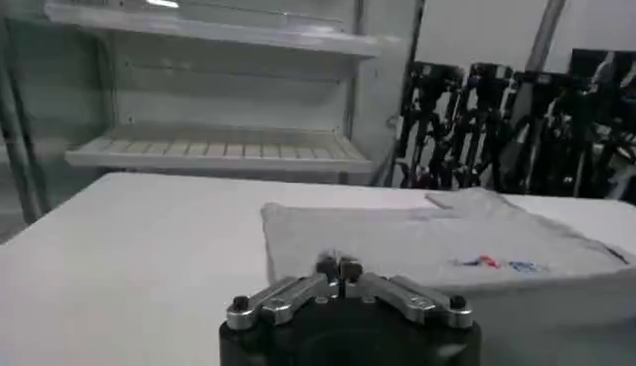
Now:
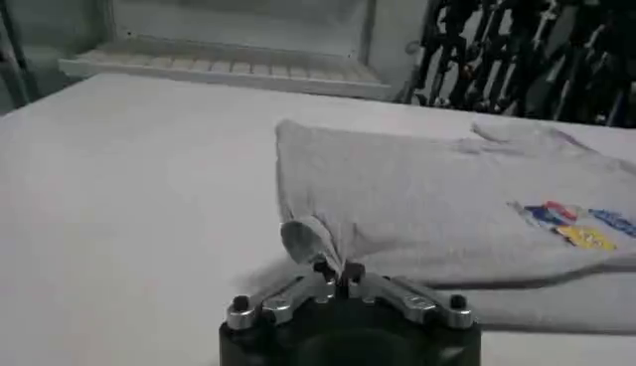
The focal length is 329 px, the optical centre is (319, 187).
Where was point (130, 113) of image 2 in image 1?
[136, 217]
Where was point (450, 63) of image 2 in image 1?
[426, 137]
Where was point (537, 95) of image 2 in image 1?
[510, 158]
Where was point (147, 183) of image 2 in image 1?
[155, 295]
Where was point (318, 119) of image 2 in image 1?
[307, 211]
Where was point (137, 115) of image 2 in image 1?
[143, 218]
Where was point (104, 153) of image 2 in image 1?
[115, 264]
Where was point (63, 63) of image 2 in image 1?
[69, 155]
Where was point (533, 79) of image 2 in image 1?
[504, 144]
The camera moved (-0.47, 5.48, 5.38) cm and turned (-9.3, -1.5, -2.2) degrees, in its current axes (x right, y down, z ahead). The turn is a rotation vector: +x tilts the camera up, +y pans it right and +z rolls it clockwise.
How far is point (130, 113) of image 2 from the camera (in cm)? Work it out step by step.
In image 1: (136, 217)
Lens distortion: small
Without the rotation = (136, 217) rotated by (9.3, 1.5, 2.2) degrees = (147, 157)
Parallax in y = 157 − 113 = 44 px
Pixels from centre = 157 − 187 = -30 px
Depth = (focal length × move down − pixels from centre × move ahead) ÷ parallax = (329 × 5.48 − (-30) × 5.38) ÷ 44 = (1802.92 − (-161.4)) ÷ 44 = 1964.32 ÷ 44 = 44.6 cm
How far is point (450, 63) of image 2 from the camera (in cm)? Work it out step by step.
In image 1: (426, 137)
Lens distortion: small
Without the rotation = (426, 137) rotated by (9.3, 1.5, 2.2) degrees = (443, 84)
Parallax in y = 84 − 63 = 21 px
Pixels from centre = 84 − 187 = -103 px
Depth = (focal length × move down − pixels from centre × move ahead) ÷ parallax = (329 × 5.48 − (-103) × 5.38) ÷ 21 = (1802.92 − (-554.14)) ÷ 21 = 2357.06 ÷ 21 = 112.2 cm
